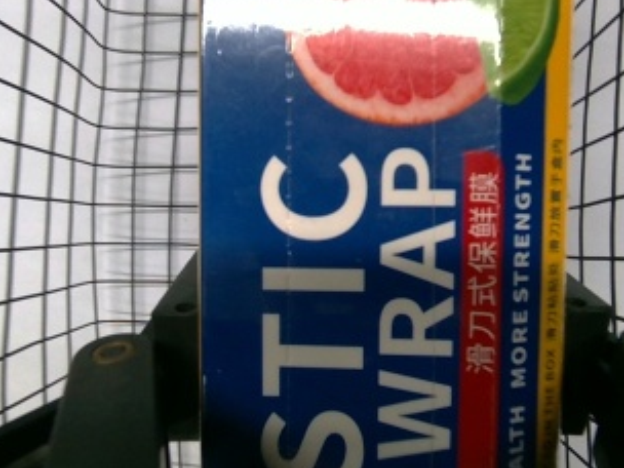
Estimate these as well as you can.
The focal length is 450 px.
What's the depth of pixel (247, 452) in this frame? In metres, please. 0.061 m
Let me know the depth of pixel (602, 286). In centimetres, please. 13.4 cm
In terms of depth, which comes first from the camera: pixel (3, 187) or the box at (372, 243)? the box at (372, 243)
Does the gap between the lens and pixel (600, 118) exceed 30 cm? no
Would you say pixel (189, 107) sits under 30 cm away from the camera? yes
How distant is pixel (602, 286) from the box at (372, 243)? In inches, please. 4.5 in
